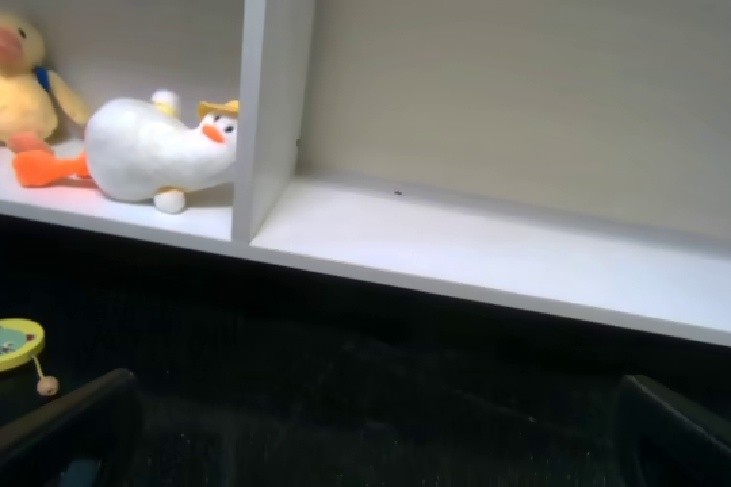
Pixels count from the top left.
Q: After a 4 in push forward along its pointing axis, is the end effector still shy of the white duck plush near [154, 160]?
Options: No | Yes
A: Yes
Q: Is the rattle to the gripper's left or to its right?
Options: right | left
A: left
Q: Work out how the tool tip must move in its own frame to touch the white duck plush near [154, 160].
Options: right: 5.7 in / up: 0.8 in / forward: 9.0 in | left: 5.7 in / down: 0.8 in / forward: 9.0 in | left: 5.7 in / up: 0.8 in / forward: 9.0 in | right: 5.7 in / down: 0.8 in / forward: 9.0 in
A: left: 5.7 in / down: 0.8 in / forward: 9.0 in
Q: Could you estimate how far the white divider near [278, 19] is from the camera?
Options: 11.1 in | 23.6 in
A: 11.1 in
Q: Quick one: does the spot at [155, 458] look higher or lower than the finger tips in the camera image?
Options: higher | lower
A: lower
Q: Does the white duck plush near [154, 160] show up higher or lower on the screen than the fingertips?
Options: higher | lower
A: higher
